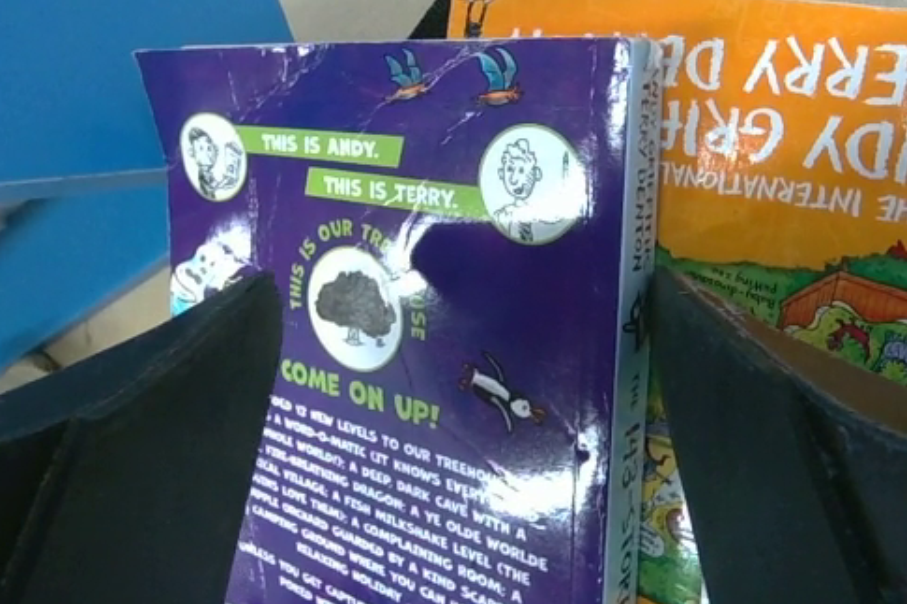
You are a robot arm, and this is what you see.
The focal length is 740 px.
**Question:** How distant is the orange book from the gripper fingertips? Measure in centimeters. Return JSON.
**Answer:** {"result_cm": 7.7}

